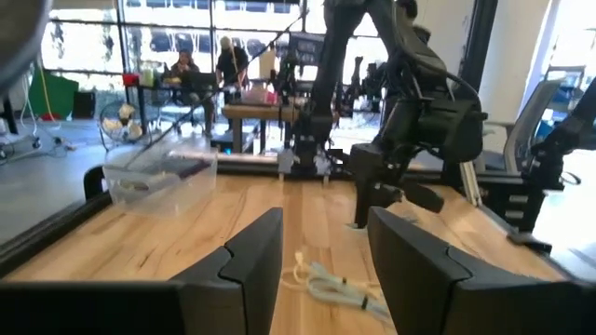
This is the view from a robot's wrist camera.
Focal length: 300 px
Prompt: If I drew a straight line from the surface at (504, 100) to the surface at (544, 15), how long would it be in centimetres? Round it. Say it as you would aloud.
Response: Ninety-four centimetres.

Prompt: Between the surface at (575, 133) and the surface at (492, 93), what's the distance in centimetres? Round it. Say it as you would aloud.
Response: Three hundred thirty-three centimetres.

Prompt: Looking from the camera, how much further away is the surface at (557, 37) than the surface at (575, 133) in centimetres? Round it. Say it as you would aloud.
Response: Two hundred sixty-five centimetres.

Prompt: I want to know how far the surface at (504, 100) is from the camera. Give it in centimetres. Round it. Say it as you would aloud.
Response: Three hundred forty-seven centimetres.

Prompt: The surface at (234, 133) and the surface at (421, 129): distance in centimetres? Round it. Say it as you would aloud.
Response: One hundred seventy-one centimetres.

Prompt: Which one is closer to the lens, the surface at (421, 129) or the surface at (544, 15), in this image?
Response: The surface at (421, 129).

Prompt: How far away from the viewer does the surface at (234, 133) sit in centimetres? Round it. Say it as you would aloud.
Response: Two hundred centimetres.

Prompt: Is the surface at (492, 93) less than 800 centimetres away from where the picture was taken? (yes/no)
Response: Yes.

